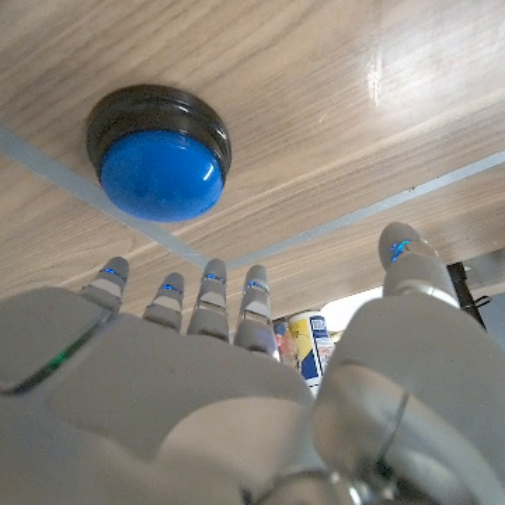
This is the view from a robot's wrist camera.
The real width of the blue button is roughly 3 in.
The distance from the camera to the blue button is 7 in.
